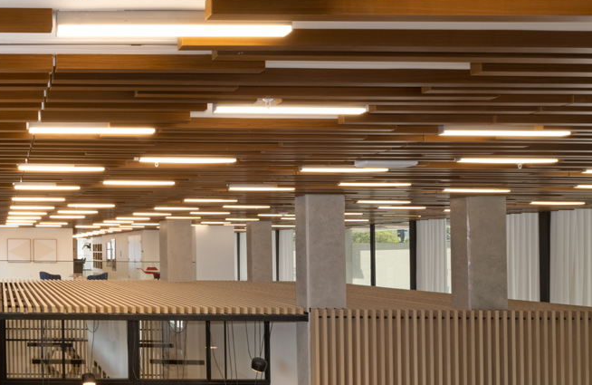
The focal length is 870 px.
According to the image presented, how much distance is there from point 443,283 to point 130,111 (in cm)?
1852

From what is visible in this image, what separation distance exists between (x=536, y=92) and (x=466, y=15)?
1.84 metres

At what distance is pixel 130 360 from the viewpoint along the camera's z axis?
45.4 feet

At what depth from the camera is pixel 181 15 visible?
121 inches

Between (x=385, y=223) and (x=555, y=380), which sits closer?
(x=555, y=380)

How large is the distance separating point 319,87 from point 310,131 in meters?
1.37

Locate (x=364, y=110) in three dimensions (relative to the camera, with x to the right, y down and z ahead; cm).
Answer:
(40, -49, 517)

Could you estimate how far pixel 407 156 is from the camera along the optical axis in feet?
25.0

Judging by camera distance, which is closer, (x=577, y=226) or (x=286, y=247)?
(x=577, y=226)

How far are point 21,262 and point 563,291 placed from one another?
14.1 metres

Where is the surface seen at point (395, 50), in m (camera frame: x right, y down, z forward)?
(0.41, -0.59, 3.64)

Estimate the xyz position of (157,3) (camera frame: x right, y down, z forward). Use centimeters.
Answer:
(-50, -67, 305)

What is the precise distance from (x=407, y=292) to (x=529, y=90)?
40.5 feet

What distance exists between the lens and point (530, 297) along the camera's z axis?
1954cm

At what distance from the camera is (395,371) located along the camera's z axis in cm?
1178

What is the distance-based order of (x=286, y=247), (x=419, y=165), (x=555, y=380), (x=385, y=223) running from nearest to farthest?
(x=419, y=165) < (x=555, y=380) < (x=385, y=223) < (x=286, y=247)

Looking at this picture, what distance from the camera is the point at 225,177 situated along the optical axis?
31.2 ft

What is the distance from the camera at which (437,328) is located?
11858 mm

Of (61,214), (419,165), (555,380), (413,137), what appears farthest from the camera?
(61,214)

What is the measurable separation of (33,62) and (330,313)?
8397 mm

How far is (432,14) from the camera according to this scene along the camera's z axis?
3.09m

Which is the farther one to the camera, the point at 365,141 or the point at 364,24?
the point at 365,141

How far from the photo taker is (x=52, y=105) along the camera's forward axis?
15.5 feet
